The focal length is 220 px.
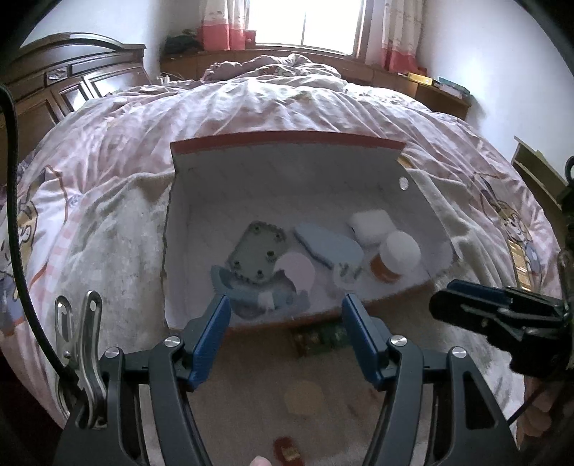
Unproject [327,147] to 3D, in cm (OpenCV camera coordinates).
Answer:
(4.3, -10.3, 22.6)

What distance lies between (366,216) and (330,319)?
12.6 centimetres

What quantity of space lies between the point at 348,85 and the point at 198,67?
148.5 centimetres

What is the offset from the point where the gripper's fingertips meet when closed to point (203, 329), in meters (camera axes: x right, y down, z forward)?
(-0.035, 0.002, -0.048)

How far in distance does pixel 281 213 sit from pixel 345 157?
0.102 m

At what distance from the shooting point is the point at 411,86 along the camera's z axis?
169.0 centimetres

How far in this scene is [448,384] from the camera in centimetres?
4.9

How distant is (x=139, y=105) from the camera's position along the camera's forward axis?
0.467 metres

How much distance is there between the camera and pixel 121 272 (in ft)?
0.596

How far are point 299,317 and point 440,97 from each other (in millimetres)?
2612

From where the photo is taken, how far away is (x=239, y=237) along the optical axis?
22.9 centimetres

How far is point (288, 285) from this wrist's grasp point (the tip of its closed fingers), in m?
0.064

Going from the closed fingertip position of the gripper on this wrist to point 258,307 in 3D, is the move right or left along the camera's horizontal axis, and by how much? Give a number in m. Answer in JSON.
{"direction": "left", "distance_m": 0.023}

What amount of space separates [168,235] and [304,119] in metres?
0.376

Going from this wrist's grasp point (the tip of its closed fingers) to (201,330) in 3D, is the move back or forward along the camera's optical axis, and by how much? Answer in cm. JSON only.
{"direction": "back", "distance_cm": 4.8}

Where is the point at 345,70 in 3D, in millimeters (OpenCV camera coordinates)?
(626, -1850, 1811)

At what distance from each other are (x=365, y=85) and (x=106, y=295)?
2.705 meters

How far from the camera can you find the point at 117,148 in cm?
34.8

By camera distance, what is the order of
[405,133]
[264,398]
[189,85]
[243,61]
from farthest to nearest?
[243,61], [189,85], [405,133], [264,398]

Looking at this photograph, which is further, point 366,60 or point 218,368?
point 366,60

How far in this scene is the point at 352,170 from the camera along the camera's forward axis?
262mm

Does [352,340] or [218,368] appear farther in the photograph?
[218,368]

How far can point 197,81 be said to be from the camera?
80.5 centimetres

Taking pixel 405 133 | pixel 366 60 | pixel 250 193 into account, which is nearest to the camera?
pixel 250 193

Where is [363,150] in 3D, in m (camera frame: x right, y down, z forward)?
(0.090, -0.108, 0.236)

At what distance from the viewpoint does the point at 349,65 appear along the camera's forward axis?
1.768 metres

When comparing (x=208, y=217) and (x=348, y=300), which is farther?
(x=208, y=217)
